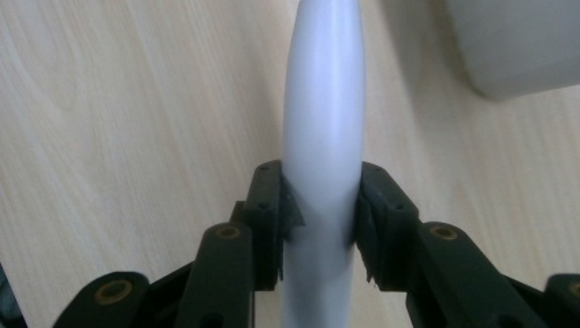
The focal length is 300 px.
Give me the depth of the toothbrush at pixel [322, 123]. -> 8.2 cm.
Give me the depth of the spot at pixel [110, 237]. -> 16.5 cm.
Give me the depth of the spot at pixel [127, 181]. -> 16.2 cm.
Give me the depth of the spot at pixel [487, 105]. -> 17.1 cm.
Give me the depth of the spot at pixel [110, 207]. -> 16.3 cm.
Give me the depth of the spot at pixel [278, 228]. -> 7.6 cm.
